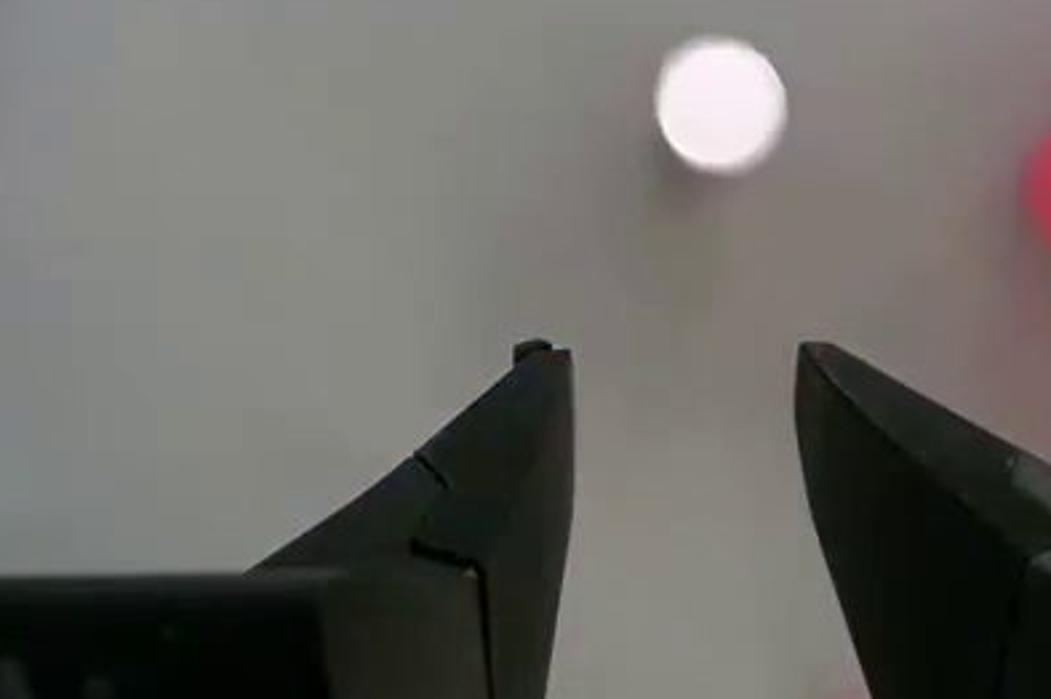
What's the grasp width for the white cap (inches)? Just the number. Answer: 1.1
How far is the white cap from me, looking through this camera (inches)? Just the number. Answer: 7.2
